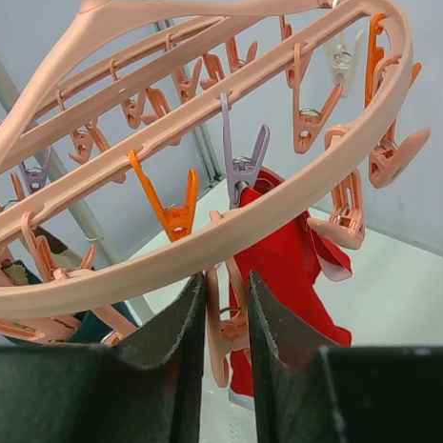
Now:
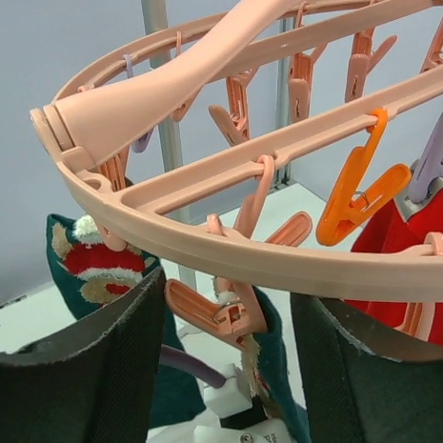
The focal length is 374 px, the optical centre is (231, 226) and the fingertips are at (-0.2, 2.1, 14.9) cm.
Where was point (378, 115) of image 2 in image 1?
[129, 156]
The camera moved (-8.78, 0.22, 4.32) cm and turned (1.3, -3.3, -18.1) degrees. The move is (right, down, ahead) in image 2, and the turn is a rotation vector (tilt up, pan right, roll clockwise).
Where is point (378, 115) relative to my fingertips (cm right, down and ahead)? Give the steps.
Same point in image 1: (129, 156)
Lens distortion: small
With the camera's turn undone = (129, 156) rotated by (-1.3, 3.3, 18.1) degrees = (177, 141)
Disparity in x = 177 − 378 = -201 px
Pixels from centre = 177 − 231 = -54 px
Depth = (focal length × move right − pixels from centre × move ahead) ÷ disparity = (374 × (-8.78) − (-54) × 4.32) ÷ (-201) = (-3283.72 − (-233.28)) ÷ (-201) = -3050.44 ÷ (-201) = 15.2 cm
Right of the camera = (x − centre x) × depth ÷ focal length = (378 − 231) × 15.2 ÷ 374 = 6.0 cm
Down from the camera = (y − centre y) × depth ÷ focal length = (115 − 226) × 15.2 ÷ 374 = -4.5 cm
From the fingertips = (right, down, depth) − fingertips = (6.0, -4.5, 15.2) − (-0.2, 2.1, 14.9) = (6.2, -6.6, 0.3) cm
If I closed now, would that point be between the fingertips? no
